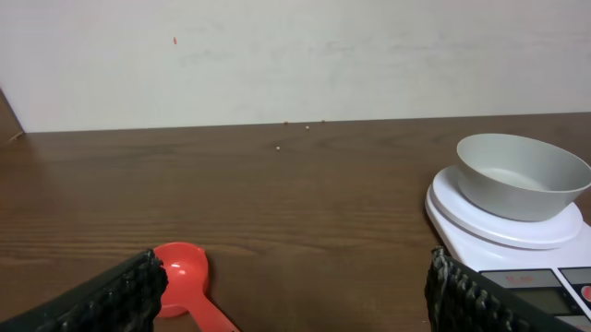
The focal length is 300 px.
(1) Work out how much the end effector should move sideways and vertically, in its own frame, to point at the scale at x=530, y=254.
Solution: The sideways and vertical offset from the gripper's axis to the scale at x=530, y=254 is 0.217 m to the right and 0.124 m down.
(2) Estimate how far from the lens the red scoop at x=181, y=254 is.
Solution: 0.285 m.
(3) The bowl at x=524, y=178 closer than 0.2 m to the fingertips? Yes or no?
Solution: no
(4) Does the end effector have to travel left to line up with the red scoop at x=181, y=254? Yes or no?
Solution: yes
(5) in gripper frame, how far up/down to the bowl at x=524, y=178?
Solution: The TCP, moving up or down in the gripper's frame to center on the bowl at x=524, y=178, needs to go 0.093 m down.
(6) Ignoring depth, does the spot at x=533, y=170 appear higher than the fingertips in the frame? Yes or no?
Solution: Yes.
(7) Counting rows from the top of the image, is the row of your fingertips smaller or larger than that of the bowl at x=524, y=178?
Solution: The row number is larger for the fingertips.
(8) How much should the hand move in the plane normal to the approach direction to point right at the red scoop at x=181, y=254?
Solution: The gripper should go 0.111 m to the left and 0.129 m down.
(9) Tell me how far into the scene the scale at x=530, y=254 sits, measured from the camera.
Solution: Estimated at 0.276 m.
